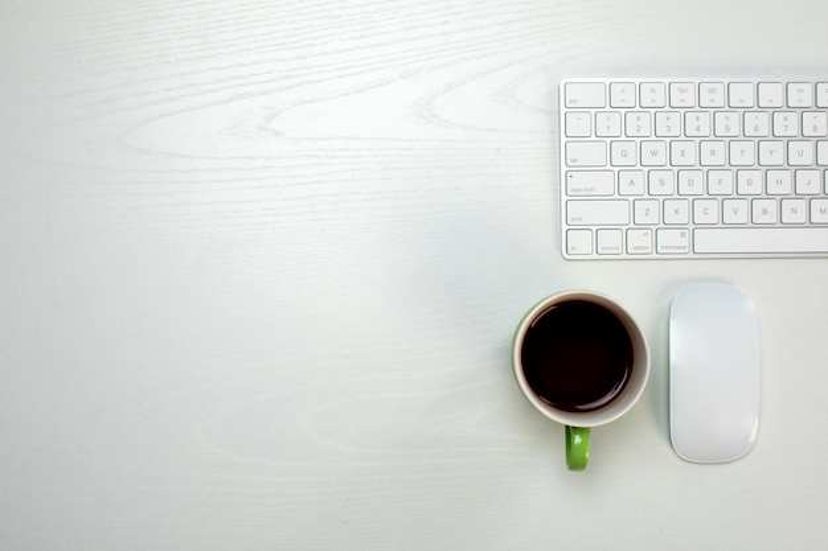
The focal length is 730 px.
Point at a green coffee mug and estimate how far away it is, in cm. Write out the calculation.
Pixel: (579, 364)
Opposite edges: (573, 291), (585, 468)
Apparent size = sqrt((585 - 573)^2 + (468 - 291)^2) = 177 px
True size: about 11.0 cm
Distance = focal length * true size / apparent size = 730 * 11.0 / 177 = 45.4 cm
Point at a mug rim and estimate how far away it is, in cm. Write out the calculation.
Pixel: (624, 393)
Opposite edges: (533, 307), (630, 408)
Apparent size = sqrt((630 - 533)^2 + (408 - 307)^2) = 140 px
True size: about 8.3 cm
Distance = focal length * true size / apparent size = 730 * 8.3 / 140 = 43.3 cm
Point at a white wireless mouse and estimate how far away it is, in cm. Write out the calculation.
Pixel: (713, 373)
Opposite edges: (713, 284), (713, 461)
Apparent size = 461 - 284 = 177 px
True size: about 11.2 cm
Distance = focal length * true size / apparent size = 730 * 11.2 / 177 = 46.2 cm
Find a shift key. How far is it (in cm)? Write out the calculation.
Pixel: (598, 213)
Opposite edges: (566, 213), (628, 212)
Apparent size = sqrt((628 - 566)^2 + (213 - 212)^2) = 62 px
True size: about 4.0 cm
Distance = focal length * true size / apparent size = 730 * 4.0 / 62 = 47.1 cm
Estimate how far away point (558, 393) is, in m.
0.449
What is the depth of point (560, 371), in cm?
45.1
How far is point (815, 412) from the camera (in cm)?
47.1
